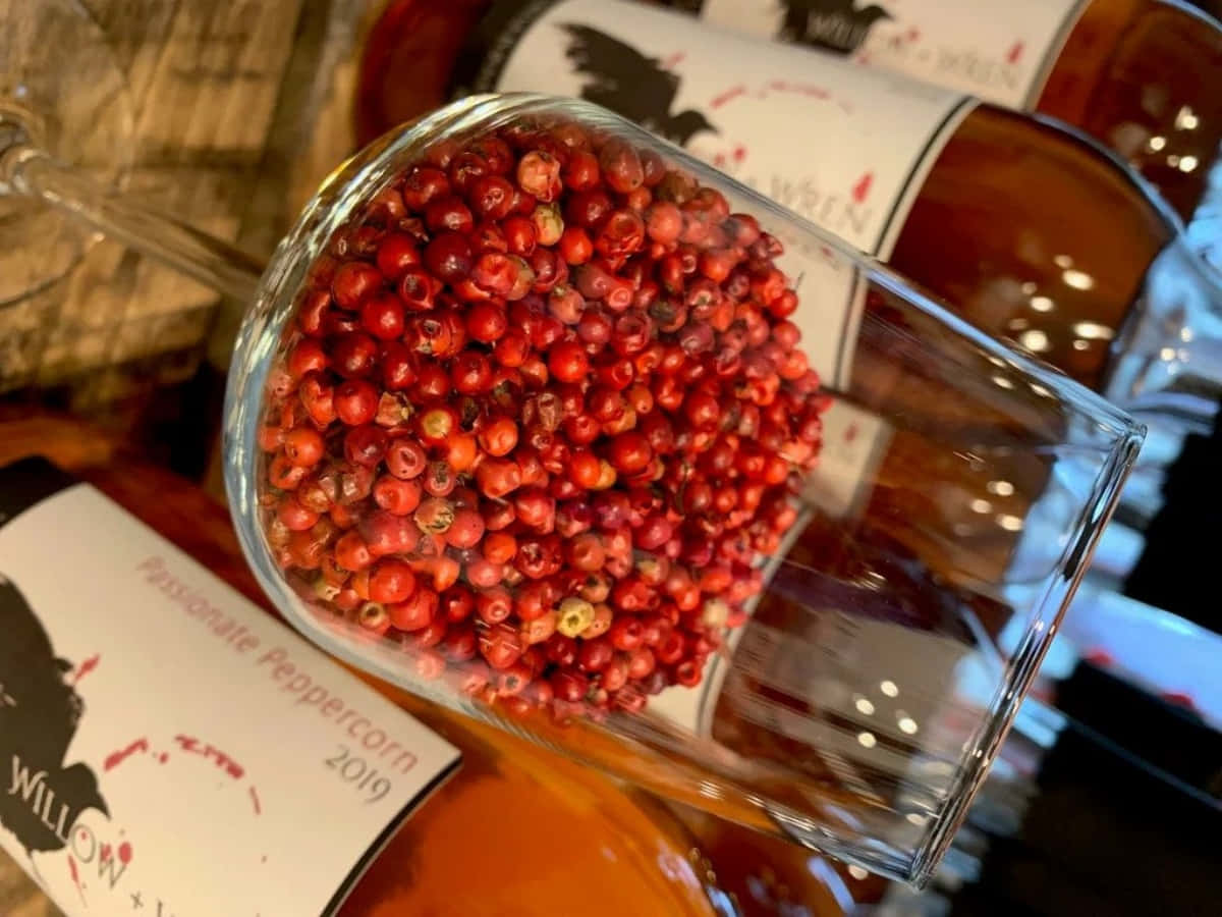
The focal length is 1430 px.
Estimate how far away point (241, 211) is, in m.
0.269
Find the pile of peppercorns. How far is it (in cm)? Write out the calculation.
Location: (539, 421)
Edge pixels: (490, 695), (588, 132)
Apparent span = √((588 − 490)² + (695 − 132)²) = 571 px
Physical span ≈ 6.6 cm
Distance from the camera = focal length × physical span ÷ apparent span = 1430 × 6.6 ÷ 571 = 16.5 cm
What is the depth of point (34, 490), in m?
0.218
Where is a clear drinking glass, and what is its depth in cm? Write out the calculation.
Location: (837, 568)
Edge pixels: (251, 317), (1039, 653)
Apparent span = √((1039 − 251)² + (653 − 317)²) = 857 px
Physical span ≈ 11.2 cm
Distance from the camera = focal length × physical span ÷ apparent span = 1430 × 11.2 ÷ 857 = 18.7 cm
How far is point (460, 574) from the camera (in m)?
0.164
